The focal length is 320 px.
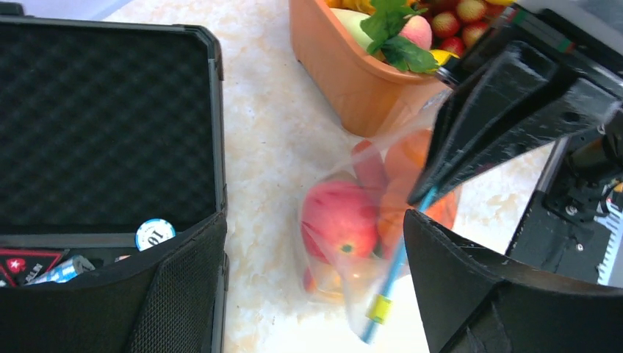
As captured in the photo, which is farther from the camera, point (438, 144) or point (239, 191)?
point (239, 191)

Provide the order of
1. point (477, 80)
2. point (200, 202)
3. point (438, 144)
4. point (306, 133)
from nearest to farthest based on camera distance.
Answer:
point (477, 80), point (438, 144), point (200, 202), point (306, 133)

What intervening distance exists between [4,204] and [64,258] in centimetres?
9.0

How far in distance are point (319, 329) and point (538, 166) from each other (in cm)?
41.3

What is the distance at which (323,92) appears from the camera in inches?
18.18

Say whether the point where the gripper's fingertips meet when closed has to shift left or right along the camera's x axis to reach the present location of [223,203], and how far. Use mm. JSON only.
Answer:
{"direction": "left", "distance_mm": 102}

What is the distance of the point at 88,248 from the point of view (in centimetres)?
32.8

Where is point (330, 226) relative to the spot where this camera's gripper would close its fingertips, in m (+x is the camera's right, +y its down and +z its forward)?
(0.012, 0.022, 0.116)

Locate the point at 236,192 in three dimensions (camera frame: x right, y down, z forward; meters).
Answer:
(-0.107, 0.021, 0.424)

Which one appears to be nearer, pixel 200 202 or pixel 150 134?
pixel 150 134

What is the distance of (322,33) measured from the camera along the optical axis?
37.9cm

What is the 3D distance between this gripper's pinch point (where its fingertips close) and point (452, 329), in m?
0.072

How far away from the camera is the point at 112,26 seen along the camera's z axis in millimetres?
279

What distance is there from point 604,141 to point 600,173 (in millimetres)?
47

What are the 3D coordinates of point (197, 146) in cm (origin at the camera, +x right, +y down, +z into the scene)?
(-12.6, -3.2, 33.7)

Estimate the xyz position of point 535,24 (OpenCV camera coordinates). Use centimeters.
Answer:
(9.8, -6.8, 14.1)

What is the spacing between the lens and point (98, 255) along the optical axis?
32.8 cm

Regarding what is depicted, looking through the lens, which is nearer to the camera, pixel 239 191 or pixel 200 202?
pixel 200 202

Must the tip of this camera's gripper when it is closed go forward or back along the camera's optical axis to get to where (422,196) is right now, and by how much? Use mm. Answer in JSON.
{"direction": "forward", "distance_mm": 70}

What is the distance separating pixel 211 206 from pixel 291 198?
113 mm

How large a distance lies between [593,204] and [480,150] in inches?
16.65

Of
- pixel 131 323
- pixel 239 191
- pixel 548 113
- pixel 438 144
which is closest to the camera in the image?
pixel 131 323

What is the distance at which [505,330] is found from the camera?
69 mm

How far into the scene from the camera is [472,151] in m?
0.188

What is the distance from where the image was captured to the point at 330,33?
0.359m

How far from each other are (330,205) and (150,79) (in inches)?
8.61

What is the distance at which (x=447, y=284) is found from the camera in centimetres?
10.1
